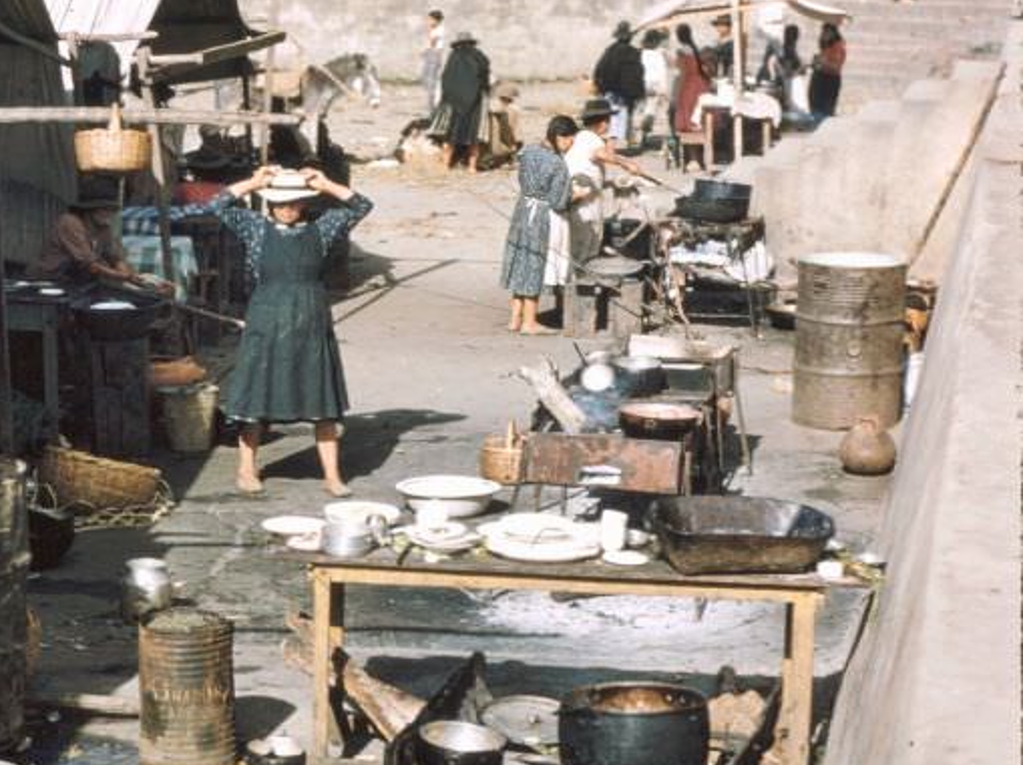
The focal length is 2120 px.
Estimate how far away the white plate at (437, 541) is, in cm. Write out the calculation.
Edge pixels: (407, 542), (479, 537)
Real size ≈ 29.0 cm
Size in pixels = √((479 − 407)² + (542 − 537)²) = 72 px
Depth = focal length × real size ÷ size in pixels = 2120 × 29.0 ÷ 72 = 853.9 cm
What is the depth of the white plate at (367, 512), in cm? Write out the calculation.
Edge pixels: (322, 509), (401, 514)
Real size ≈ 34.5 cm
Size in pixels = √((401 − 322)² + (514 − 509)²) = 79 px
Depth = focal length × real size ÷ size in pixels = 2120 × 34.5 ÷ 79 = 925.8 cm
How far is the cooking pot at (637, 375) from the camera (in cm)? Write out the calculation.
Edge pixels: (616, 377), (666, 377)
Real size ≈ 30.6 cm
Size in pixels = 666 − 616 = 50 px
Depth = focal length × real size ÷ size in pixels = 2120 × 30.6 ÷ 50 = 1297.4 cm
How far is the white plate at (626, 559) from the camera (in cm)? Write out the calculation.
Edge pixels: (601, 559), (650, 558)
Real size ≈ 19.0 cm
Size in pixels = √((650 − 601)² + (559 − 558)²) = 49 px
Depth = focal length × real size ÷ size in pixels = 2120 × 19.0 ÷ 49 = 822.0 cm
